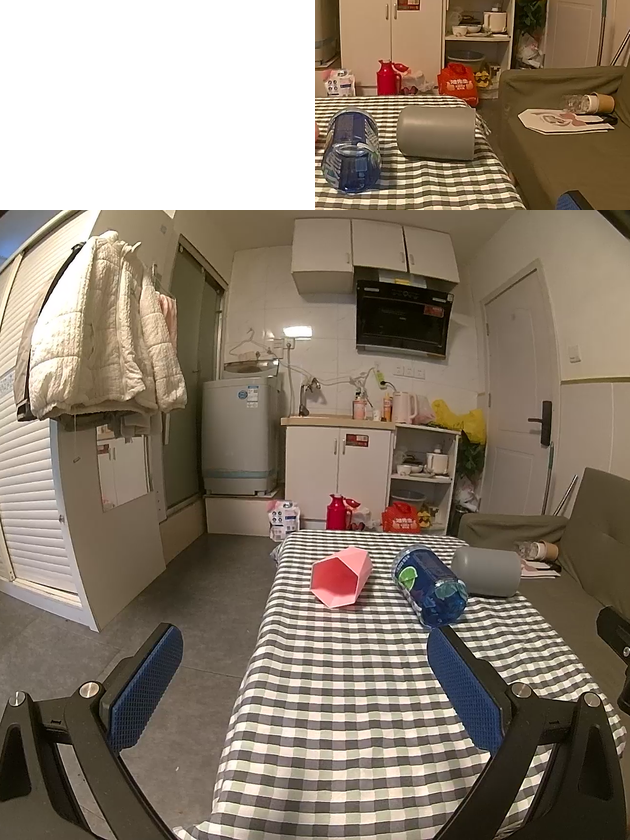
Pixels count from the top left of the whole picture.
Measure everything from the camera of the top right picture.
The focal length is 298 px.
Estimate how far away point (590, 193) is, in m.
0.631
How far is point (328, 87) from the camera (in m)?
1.888
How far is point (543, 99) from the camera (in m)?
1.104
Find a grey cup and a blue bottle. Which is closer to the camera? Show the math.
Grey cup: pixel (437, 132), depth: about 37.7 cm
Blue bottle: pixel (352, 151), depth: about 31.5 cm
Depths: 31.5 < 37.7
Closer to the camera: blue bottle
